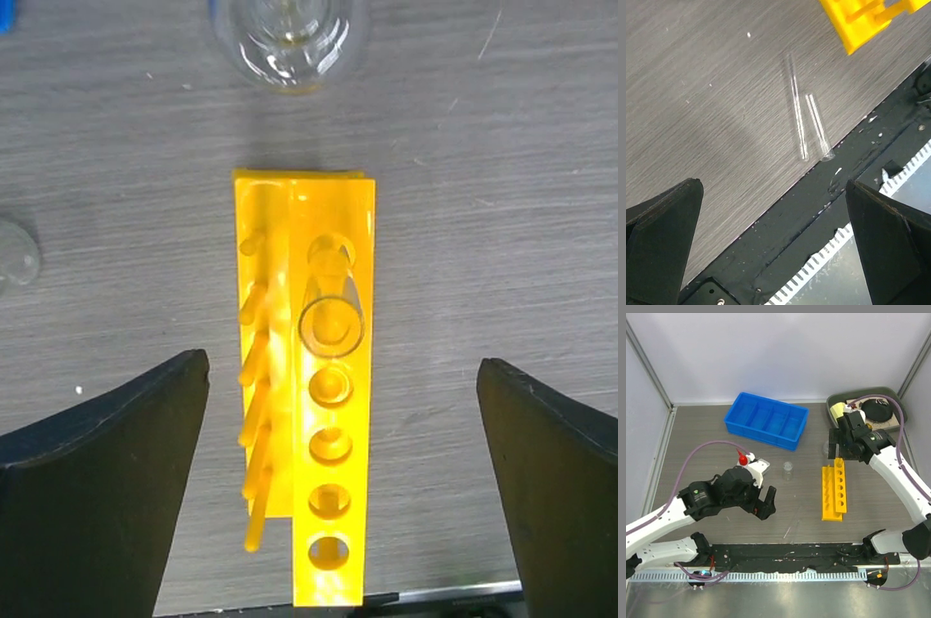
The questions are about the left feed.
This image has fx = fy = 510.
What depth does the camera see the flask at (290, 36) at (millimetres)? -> Approximately 236 millimetres.
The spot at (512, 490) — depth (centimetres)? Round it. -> Approximately 12 centimetres.
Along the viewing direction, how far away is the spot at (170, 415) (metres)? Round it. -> Approximately 0.12 metres.
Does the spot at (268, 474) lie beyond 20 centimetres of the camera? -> Yes.
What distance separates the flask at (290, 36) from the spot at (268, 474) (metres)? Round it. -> Approximately 0.26 metres.
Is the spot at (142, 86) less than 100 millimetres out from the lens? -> No.
